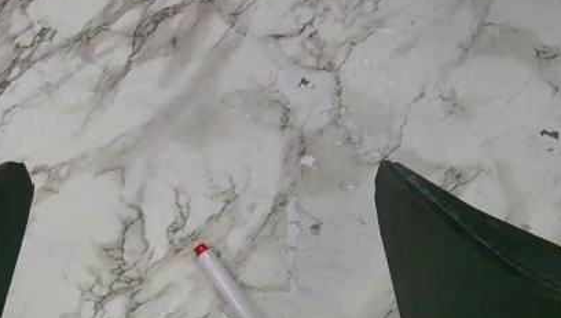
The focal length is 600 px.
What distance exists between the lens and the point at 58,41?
1.196 ft

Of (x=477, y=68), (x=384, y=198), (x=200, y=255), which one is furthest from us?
(x=477, y=68)

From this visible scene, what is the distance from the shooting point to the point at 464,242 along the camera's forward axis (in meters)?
0.099

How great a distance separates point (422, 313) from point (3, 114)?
0.315 m

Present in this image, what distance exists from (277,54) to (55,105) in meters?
0.140

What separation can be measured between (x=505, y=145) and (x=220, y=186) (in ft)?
0.520

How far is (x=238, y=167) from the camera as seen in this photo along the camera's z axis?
1.122 ft

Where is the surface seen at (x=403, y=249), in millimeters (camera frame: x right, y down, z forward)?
(26, 19, 132)

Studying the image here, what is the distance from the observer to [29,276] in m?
0.335

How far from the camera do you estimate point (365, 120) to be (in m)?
0.344

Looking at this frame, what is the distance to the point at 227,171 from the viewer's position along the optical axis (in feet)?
1.122

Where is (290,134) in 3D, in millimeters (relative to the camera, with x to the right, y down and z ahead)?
(5, -15, 344)

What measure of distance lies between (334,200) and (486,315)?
243 mm

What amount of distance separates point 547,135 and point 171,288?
0.728 feet

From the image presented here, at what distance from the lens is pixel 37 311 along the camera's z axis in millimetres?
331

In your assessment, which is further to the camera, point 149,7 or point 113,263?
point 149,7

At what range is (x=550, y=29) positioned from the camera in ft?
1.146

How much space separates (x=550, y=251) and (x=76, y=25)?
1.102 ft

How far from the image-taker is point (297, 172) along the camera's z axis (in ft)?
1.115

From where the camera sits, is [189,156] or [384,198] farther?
[189,156]

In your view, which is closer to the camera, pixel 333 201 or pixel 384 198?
pixel 384 198

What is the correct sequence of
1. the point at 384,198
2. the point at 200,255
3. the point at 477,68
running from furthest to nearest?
1. the point at 477,68
2. the point at 200,255
3. the point at 384,198

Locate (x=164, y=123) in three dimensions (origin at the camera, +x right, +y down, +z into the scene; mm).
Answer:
(-70, -21, 350)
